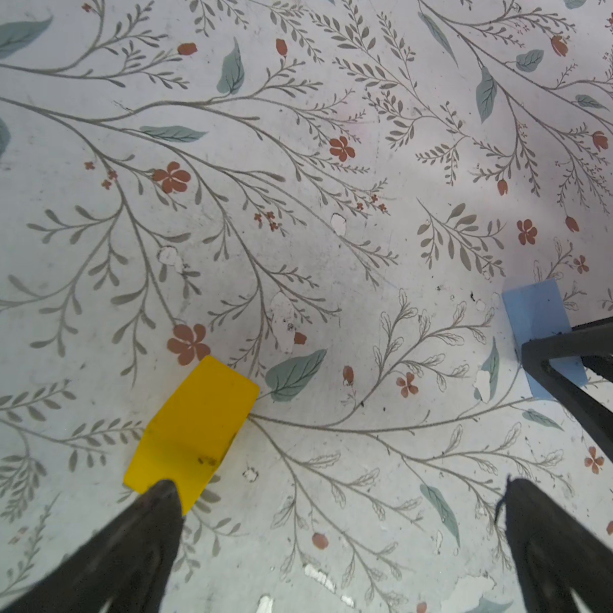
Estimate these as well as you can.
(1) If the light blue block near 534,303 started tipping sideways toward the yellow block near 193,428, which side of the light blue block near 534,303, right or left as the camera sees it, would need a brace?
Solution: left
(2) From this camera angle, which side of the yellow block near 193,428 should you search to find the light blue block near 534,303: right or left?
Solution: right
